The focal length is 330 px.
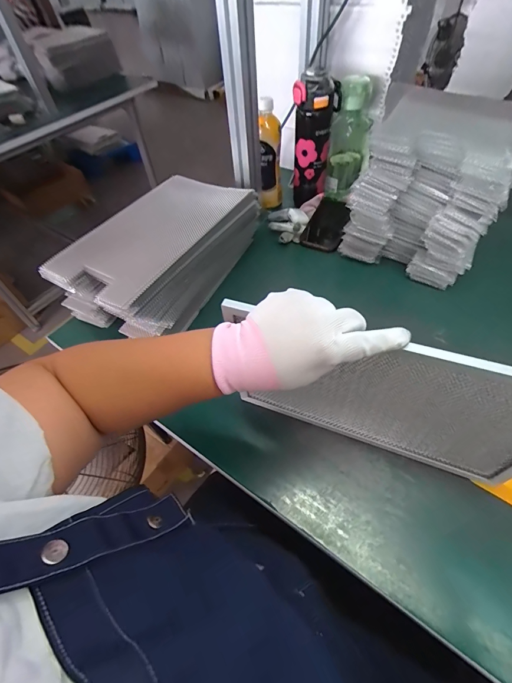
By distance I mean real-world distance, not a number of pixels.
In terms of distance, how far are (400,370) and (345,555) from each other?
22.5cm

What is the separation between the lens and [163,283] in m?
0.495

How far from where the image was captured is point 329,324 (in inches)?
10.74

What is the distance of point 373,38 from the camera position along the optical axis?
63.9cm

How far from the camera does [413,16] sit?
0.612 metres

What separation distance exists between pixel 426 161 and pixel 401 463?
0.441 metres

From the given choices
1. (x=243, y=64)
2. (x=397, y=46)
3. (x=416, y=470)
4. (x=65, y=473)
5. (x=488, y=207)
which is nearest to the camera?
(x=65, y=473)

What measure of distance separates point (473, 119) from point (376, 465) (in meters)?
0.582

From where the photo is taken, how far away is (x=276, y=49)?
69.1cm

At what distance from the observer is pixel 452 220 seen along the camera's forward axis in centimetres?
51.5

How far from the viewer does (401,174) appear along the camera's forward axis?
1.704ft

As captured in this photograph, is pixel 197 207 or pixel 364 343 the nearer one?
pixel 364 343

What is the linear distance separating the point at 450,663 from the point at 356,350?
432 millimetres

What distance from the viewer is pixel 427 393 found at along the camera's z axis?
1.079 ft

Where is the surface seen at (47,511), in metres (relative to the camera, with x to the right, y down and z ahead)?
(-0.140, 0.114, 0.222)

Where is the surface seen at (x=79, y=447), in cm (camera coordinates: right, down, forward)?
(-17.0, 10.2, 31.9)

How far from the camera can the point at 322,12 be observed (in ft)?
2.096

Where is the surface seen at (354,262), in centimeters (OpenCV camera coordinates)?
(20.1, -16.0, 67.3)

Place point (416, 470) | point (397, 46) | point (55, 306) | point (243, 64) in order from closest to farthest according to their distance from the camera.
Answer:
point (416, 470) → point (243, 64) → point (397, 46) → point (55, 306)

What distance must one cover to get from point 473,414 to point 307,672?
0.258m

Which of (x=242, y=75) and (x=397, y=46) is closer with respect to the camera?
(x=242, y=75)

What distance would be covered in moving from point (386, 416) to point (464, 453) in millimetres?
94
